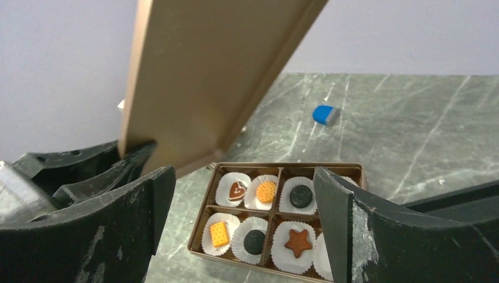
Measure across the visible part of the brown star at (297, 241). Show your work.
Actual span ≈ 4.3 cm
Edges: (288, 248), (308, 234)
Apparent span = √((308 − 288)² + (248 − 234)²) = 24 px
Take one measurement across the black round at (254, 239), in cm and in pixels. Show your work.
Actual span ≈ 4.3 cm
Edges: (254, 230), (254, 254)
Apparent span = 254 − 230 = 24 px
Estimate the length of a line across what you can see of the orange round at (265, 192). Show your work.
Actual span ≈ 4.8 cm
Edges: (263, 203), (268, 181)
Apparent span = √((268 − 263)² + (203 − 181)²) = 23 px
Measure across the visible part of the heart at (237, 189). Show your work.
Actual span ≈ 4.4 cm
Edges: (232, 200), (241, 182)
Apparent span = √((241 − 232)² + (200 − 182)²) = 20 px
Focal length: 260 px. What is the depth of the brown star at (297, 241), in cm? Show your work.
Depth = focal length × actual span ÷ apparent span = 260 × 4.3 ÷ 24 = 46.6 cm
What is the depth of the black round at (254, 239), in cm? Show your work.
Depth = focal length × actual span ÷ apparent span = 260 × 4.3 ÷ 24 = 46.6 cm
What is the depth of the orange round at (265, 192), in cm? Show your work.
Depth = focal length × actual span ÷ apparent span = 260 × 4.8 ÷ 23 = 54.3 cm
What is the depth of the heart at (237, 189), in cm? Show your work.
Depth = focal length × actual span ÷ apparent span = 260 × 4.4 ÷ 20 = 57.2 cm
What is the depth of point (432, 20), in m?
0.470
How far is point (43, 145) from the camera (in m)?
0.618
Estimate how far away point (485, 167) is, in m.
0.413
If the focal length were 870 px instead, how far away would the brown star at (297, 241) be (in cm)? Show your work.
Depth = focal length × actual span ÷ apparent span = 870 × 4.3 ÷ 24 = 155.9 cm
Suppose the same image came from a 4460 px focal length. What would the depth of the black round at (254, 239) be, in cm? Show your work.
Depth = focal length × actual span ÷ apparent span = 4460 × 4.3 ÷ 24 = 799.1 cm
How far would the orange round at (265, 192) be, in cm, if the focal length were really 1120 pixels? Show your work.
Depth = focal length × actual span ÷ apparent span = 1120 × 4.8 ÷ 23 = 233.7 cm
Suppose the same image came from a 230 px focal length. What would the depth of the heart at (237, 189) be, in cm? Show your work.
Depth = focal length × actual span ÷ apparent span = 230 × 4.4 ÷ 20 = 50.6 cm
